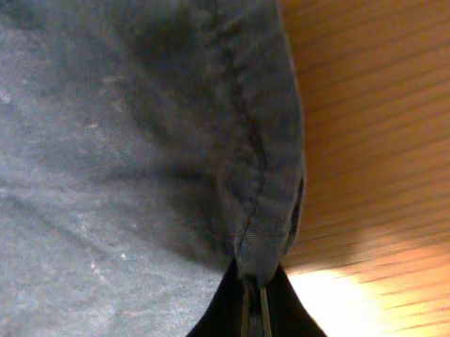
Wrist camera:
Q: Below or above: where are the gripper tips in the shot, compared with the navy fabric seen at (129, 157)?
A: below
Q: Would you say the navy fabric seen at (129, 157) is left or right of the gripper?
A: left
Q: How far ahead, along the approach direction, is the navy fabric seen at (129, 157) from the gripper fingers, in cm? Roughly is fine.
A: approximately 1 centimetre
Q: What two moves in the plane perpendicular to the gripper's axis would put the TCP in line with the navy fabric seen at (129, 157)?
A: 36 mm to the left; 37 mm up
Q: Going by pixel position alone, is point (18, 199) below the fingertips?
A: no
